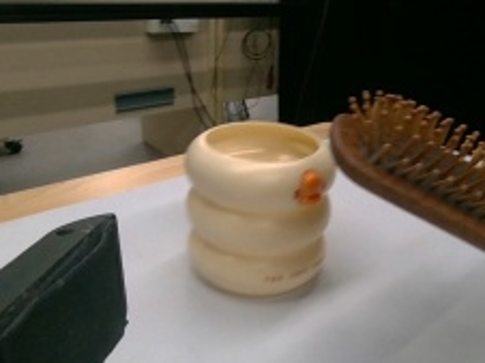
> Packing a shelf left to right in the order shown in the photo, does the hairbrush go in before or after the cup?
after
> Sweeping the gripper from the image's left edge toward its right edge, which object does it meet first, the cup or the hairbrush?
the cup
